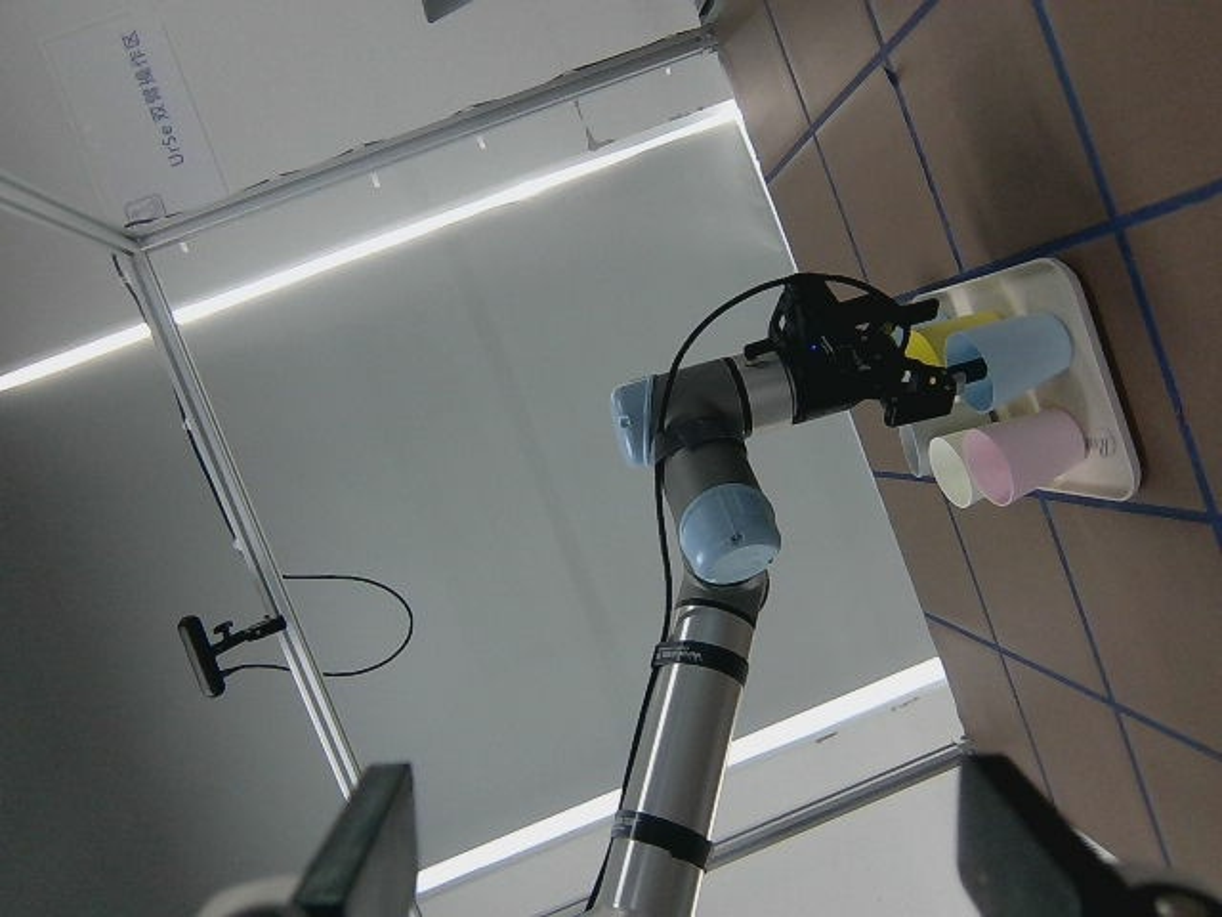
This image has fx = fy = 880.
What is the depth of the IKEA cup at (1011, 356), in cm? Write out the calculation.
True size ≈ 6.1 cm
Opposite edges: (996, 324), (1027, 388)
Size in pixels = √((1027 - 996)² + (388 - 324)²) = 71 px
Depth = focal length · true size / size in pixels = 880 · 6.1 / 71 = 75.6 cm
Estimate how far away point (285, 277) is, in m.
2.499
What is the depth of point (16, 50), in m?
2.444
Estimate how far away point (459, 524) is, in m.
2.541
